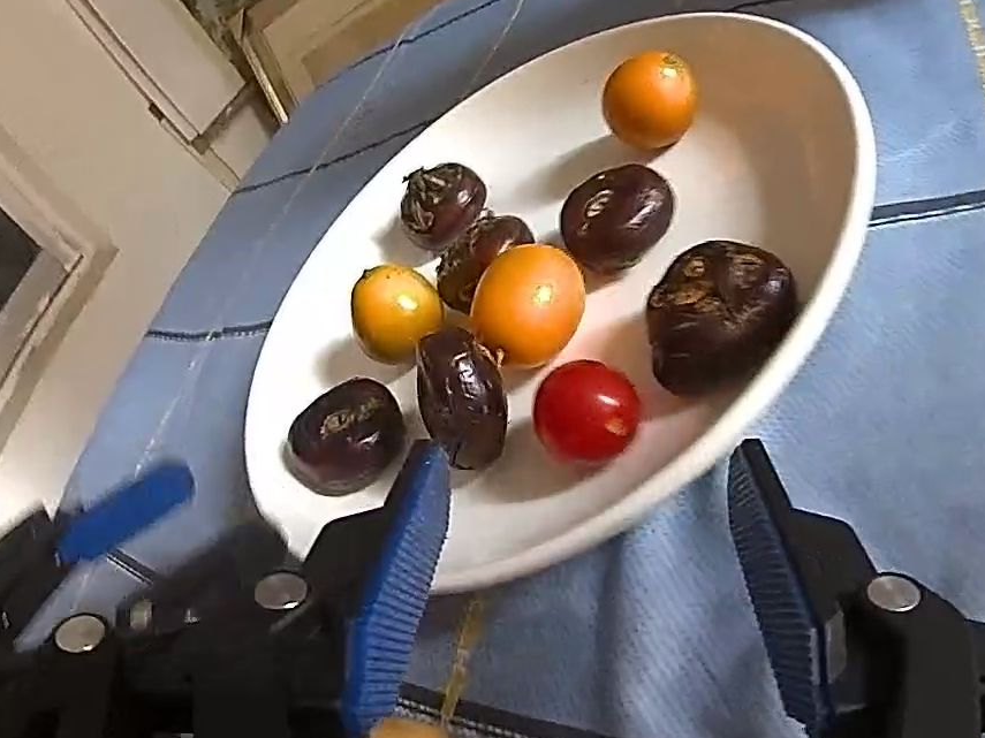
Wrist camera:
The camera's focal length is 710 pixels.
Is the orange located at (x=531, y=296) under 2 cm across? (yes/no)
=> no
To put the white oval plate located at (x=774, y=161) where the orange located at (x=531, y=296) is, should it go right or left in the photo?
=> left
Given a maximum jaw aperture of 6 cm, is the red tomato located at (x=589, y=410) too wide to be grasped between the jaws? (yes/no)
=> no
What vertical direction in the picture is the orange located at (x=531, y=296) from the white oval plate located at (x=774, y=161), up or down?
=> down
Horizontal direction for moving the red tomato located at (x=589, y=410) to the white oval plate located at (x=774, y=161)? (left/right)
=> right
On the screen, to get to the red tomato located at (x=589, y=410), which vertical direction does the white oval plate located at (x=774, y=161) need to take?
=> down
